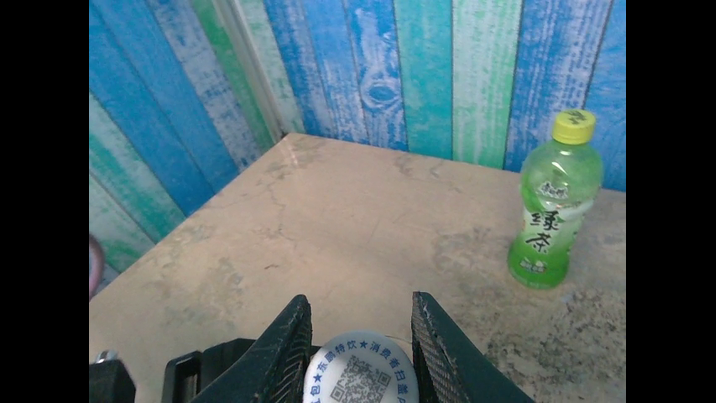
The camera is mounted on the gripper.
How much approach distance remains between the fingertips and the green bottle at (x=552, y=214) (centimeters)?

20.3 cm ahead.

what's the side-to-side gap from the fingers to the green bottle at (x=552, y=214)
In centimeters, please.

Close to 18.2 cm to the right.

